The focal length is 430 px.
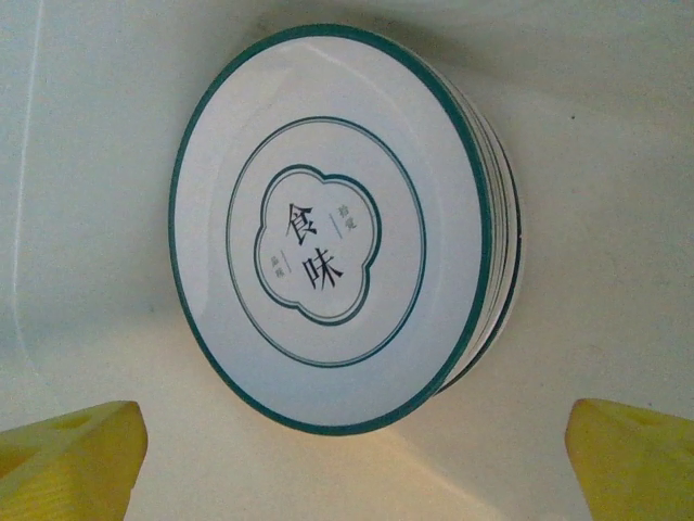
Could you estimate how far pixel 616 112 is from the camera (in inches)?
6.69

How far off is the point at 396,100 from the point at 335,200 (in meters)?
0.051

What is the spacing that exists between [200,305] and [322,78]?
0.446 feet

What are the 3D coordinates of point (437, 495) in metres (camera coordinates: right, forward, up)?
(0.049, 0.231, -0.126)

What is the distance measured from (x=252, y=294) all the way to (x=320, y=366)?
0.055m

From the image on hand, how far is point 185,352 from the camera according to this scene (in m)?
0.245

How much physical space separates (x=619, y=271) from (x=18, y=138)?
0.257m

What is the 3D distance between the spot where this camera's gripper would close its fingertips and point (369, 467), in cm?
18.4

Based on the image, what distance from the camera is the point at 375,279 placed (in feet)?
0.600

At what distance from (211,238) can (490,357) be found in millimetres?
159

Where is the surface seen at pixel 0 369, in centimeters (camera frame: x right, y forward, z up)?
(-15.7, 19.0, -4.7)

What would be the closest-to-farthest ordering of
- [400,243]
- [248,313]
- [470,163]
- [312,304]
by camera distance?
1. [470,163]
2. [400,243]
3. [312,304]
4. [248,313]

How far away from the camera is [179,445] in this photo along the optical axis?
0.643 feet

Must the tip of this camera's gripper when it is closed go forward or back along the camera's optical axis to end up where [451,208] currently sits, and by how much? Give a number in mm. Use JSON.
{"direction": "forward", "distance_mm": 64}

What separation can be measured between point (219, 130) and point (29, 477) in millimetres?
186

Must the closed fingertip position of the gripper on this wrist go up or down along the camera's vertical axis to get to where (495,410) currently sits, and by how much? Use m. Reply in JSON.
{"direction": "down", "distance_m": 0.037}

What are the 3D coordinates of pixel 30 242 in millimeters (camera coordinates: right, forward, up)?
(-149, 197, 10)

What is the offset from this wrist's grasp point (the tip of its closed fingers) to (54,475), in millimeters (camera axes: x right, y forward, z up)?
(-49, -26, 1)

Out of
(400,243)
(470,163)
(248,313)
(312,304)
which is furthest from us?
(248,313)

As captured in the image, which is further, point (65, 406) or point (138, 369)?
point (138, 369)

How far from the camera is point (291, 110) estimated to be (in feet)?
0.635

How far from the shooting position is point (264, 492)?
262mm

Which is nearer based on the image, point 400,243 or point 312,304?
point 400,243

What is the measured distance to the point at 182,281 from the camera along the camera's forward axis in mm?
238

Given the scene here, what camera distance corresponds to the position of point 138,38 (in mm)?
185

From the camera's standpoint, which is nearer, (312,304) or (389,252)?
(389,252)

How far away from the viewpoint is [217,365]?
228mm
